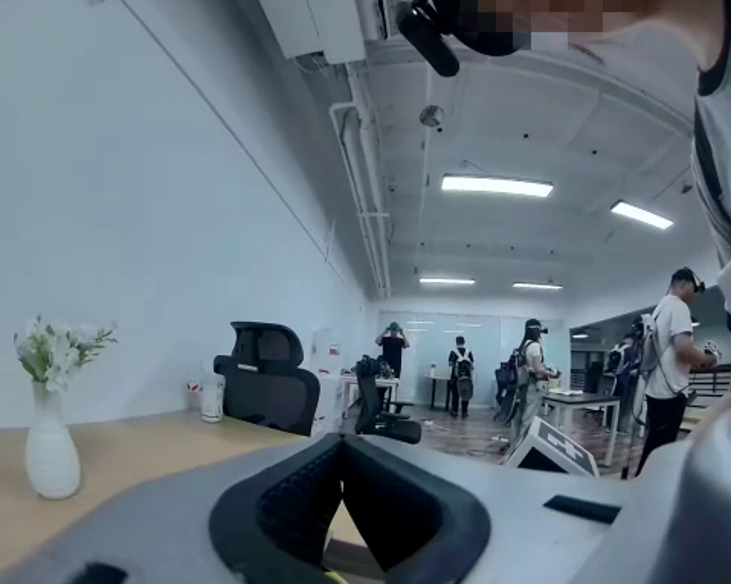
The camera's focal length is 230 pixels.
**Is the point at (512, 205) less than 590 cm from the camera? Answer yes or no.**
yes

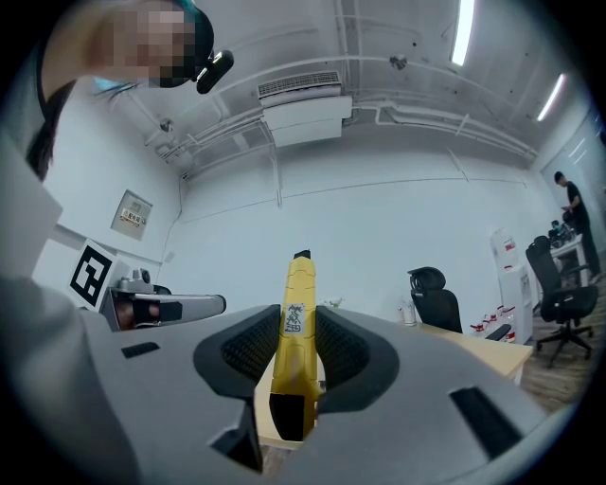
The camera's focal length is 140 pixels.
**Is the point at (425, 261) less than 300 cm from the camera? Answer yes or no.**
yes

